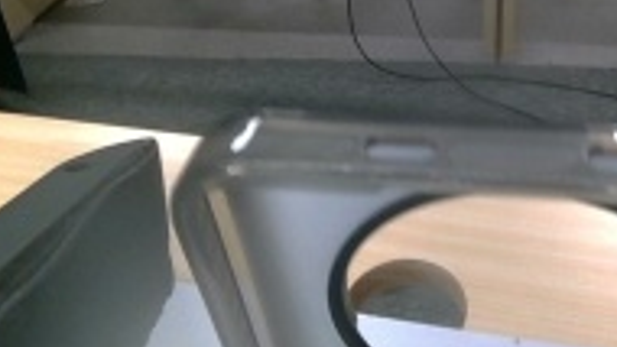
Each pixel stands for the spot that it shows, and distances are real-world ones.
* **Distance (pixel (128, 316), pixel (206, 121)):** 146 cm
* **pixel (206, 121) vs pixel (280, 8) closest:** pixel (206, 121)
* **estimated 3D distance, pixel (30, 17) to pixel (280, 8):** 65 cm
